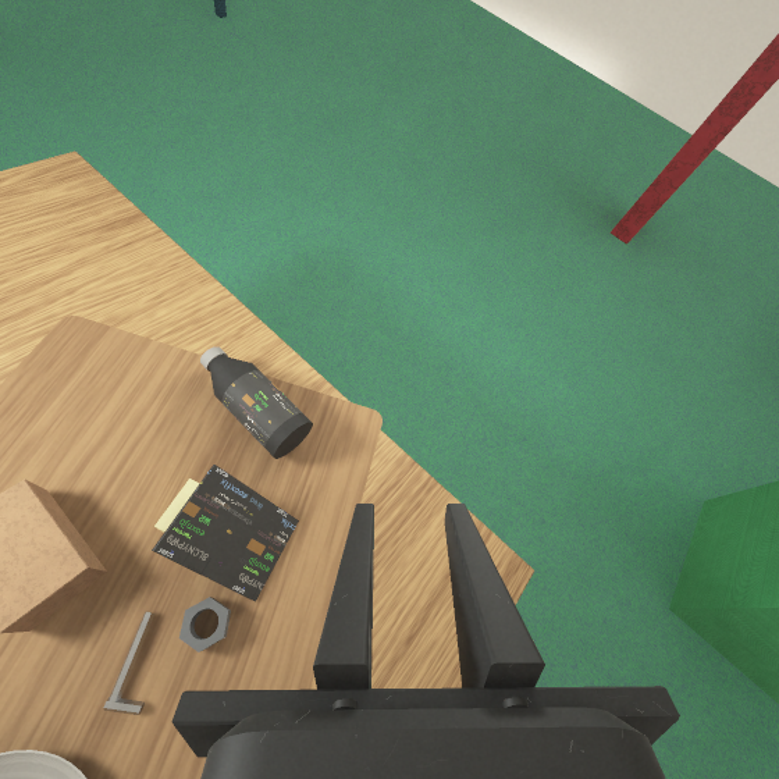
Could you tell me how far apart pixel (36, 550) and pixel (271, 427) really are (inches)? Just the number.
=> 8.8
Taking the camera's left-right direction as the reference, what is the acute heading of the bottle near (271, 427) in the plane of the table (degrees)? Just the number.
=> 42
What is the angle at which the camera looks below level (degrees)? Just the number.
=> 58
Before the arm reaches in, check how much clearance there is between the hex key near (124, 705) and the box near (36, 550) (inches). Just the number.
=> 2.2
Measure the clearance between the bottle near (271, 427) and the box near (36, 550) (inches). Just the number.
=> 7.2
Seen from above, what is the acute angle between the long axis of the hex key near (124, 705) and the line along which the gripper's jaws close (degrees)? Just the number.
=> 81
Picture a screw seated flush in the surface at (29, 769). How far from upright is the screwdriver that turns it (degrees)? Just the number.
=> 26
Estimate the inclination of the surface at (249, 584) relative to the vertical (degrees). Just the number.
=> 55
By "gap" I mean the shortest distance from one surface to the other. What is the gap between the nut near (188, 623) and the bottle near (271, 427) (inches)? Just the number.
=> 5.8
